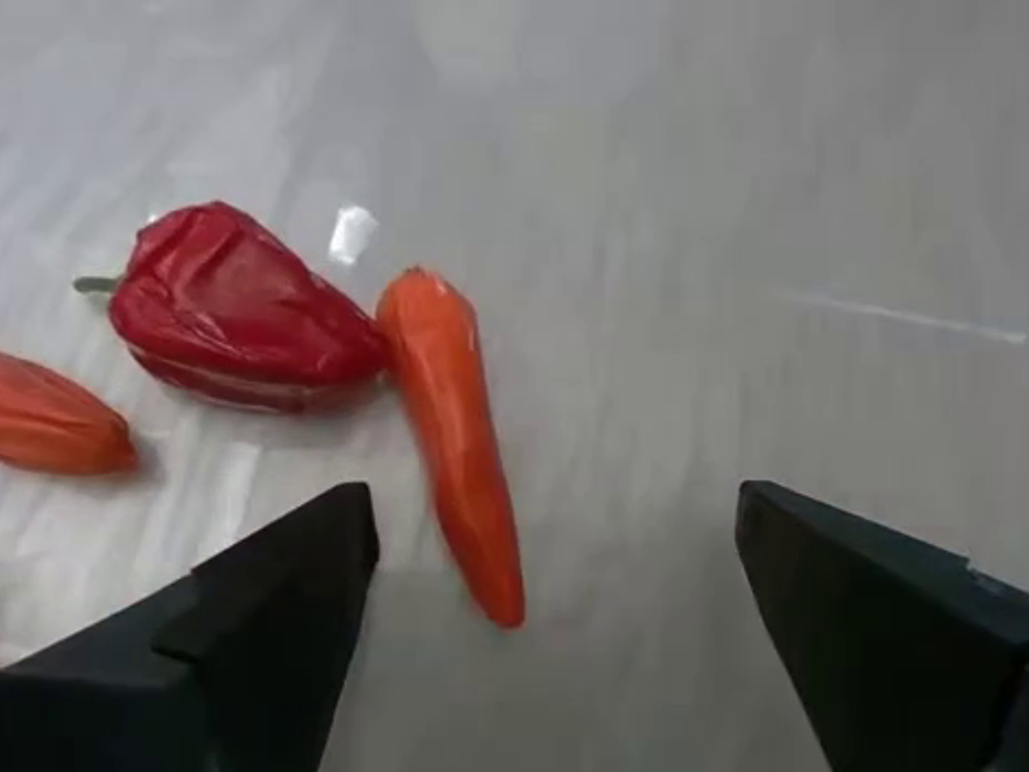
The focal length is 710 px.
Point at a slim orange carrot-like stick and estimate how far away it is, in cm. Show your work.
Position in the image: (453, 439)
Edge pixels: (411, 268), (513, 627)
Size in the image = √((513 - 411)² + (627 - 268)²) = 373 px
Real size ≈ 5.2 cm
Distance = focal length × real size / size in the image = 710 × 5.2 / 373 = 9.9 cm
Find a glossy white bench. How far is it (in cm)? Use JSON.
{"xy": [830, 198], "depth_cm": 12.7}
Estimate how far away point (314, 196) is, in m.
0.12
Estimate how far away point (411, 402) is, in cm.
9.9
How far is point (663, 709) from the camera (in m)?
0.10
